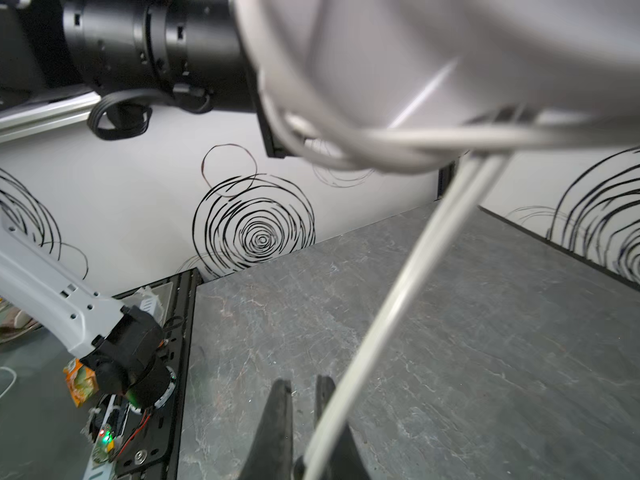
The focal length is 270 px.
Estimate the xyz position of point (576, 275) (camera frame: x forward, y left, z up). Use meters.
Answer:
(0.481, -0.427, -0.055)

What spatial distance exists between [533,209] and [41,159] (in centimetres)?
101.3

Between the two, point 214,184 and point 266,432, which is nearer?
point 266,432

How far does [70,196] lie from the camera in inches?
20.79

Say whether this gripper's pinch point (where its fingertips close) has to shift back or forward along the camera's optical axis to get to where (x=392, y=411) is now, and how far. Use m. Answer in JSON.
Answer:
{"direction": "forward", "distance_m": 0.261}

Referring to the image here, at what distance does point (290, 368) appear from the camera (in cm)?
42.4

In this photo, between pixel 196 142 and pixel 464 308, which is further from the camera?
pixel 196 142

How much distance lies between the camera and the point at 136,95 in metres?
0.141

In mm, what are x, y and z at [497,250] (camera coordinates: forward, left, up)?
(559, -350, -20)

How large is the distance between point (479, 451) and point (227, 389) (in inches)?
13.32

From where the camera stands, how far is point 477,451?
31.3 centimetres

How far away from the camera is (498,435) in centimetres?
32.2

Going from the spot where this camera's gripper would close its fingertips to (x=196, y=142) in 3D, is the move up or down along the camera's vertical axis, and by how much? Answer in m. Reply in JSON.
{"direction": "up", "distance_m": 0.247}

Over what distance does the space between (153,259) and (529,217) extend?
0.880 metres

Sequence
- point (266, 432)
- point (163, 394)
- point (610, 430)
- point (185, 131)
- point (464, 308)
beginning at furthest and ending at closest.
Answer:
point (185, 131) → point (464, 308) → point (163, 394) → point (610, 430) → point (266, 432)

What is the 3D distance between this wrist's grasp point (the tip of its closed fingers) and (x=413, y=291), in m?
0.058

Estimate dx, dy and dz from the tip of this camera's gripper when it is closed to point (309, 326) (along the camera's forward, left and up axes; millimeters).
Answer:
(390, 13, -96)

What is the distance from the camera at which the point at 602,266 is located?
1.696 feet

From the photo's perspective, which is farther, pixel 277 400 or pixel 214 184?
pixel 214 184

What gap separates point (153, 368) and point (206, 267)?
335 mm

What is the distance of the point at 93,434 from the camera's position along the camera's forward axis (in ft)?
1.251

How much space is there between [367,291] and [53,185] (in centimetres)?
66.6

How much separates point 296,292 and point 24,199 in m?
0.584

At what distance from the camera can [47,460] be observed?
36.4 cm

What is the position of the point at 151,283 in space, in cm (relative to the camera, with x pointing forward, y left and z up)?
(66.3, 43.6, -10.5)

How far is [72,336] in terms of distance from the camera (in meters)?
0.304

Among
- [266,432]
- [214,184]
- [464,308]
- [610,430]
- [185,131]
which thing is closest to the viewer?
[266,432]
